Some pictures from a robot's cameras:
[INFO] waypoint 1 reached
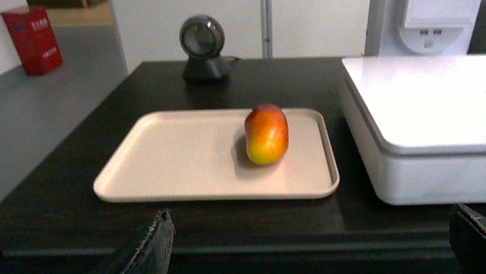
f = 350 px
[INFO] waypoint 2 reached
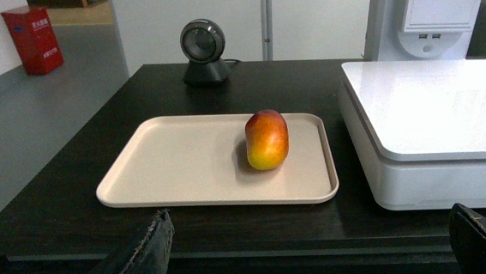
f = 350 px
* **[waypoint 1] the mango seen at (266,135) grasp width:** 5.8 centimetres
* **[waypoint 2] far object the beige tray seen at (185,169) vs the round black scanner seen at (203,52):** The round black scanner
